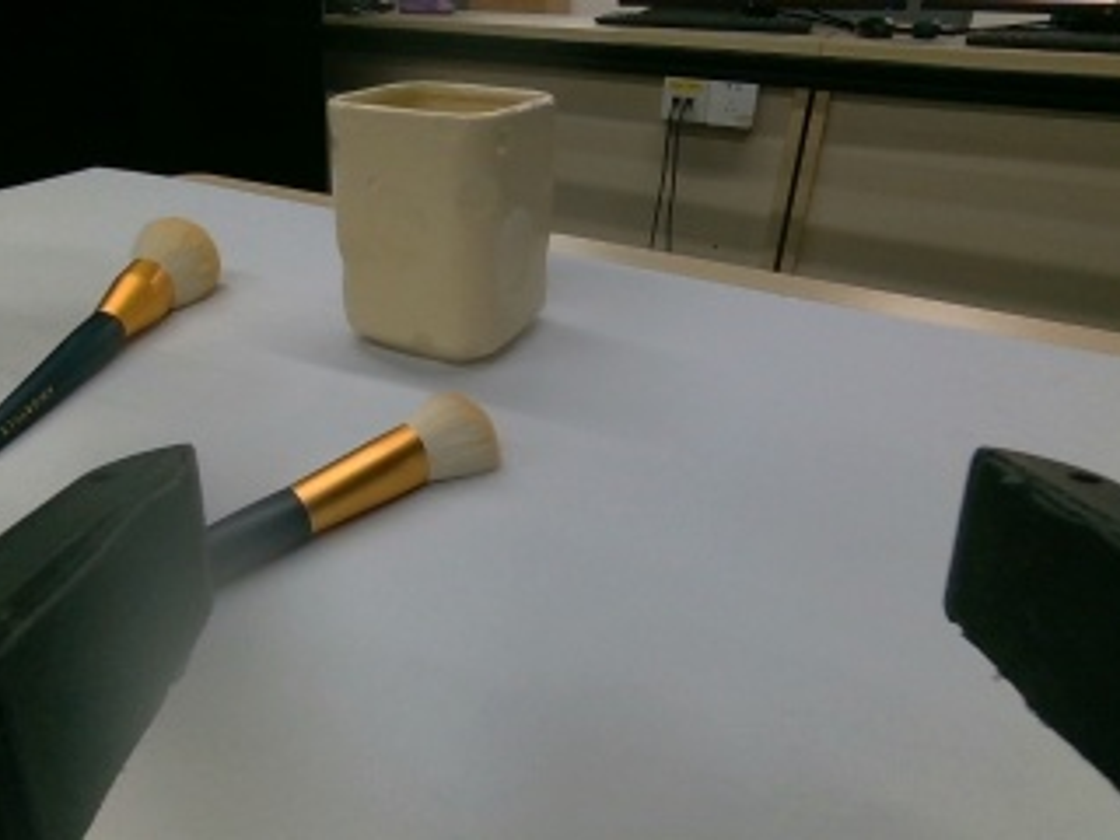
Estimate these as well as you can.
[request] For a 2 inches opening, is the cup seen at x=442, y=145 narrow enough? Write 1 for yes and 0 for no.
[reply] 0
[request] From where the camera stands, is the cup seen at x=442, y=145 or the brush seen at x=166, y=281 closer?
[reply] the cup
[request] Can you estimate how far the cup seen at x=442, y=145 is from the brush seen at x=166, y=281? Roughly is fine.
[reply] about 17 centimeters
